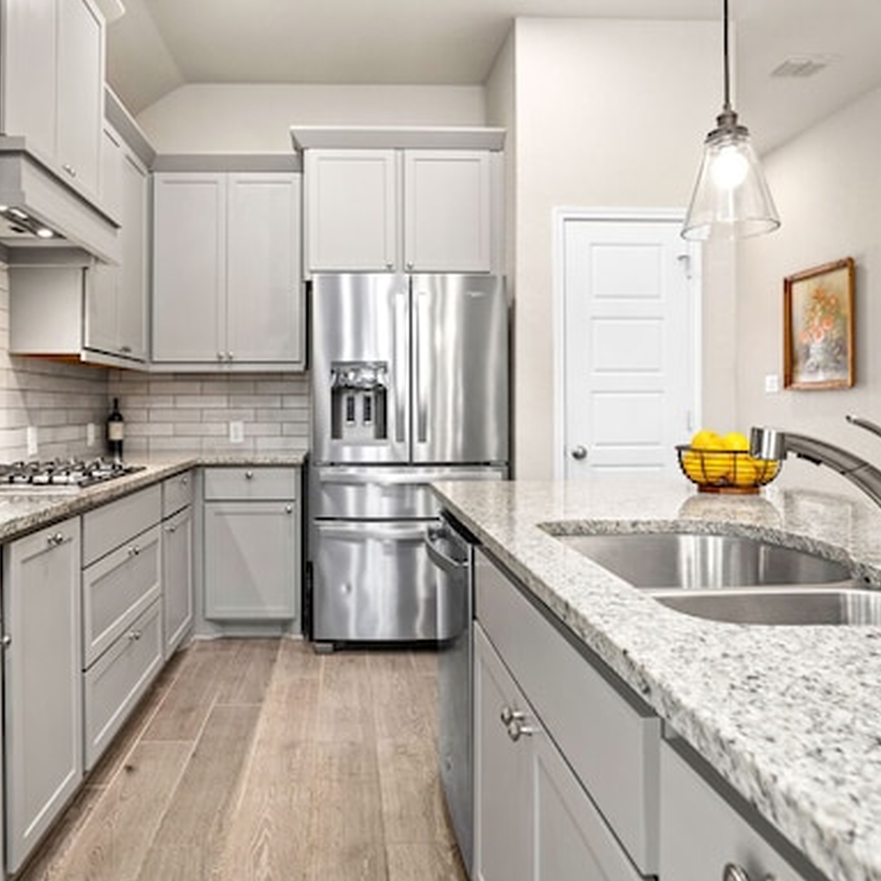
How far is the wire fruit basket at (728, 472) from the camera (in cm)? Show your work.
Endpoints: (677, 461), (780, 470)
Physical size ≈ 27.3 cm
Size in pixels = √((780 − 677)² + (470 − 461)²) = 103 px
Focal length ≈ 750 px
Distance = focal length × physical size / size in pixels = 750 × 27.3 / 103 = 198.8 cm
